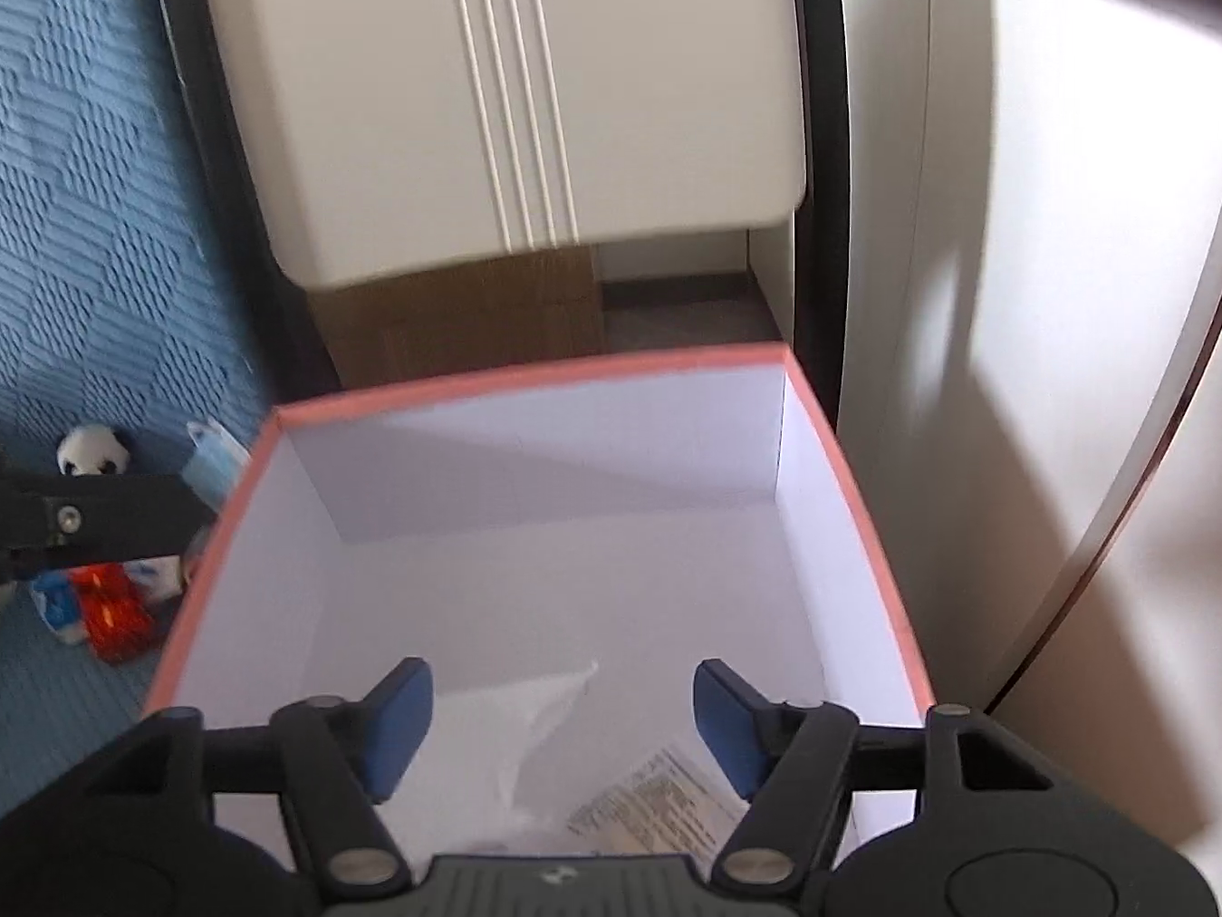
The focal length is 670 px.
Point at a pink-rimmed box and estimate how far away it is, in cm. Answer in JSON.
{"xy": [563, 535], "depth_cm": 40.4}
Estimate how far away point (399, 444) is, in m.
0.362
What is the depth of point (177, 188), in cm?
27.4
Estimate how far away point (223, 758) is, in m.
0.077
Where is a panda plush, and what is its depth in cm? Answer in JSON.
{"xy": [91, 448], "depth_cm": 38.5}
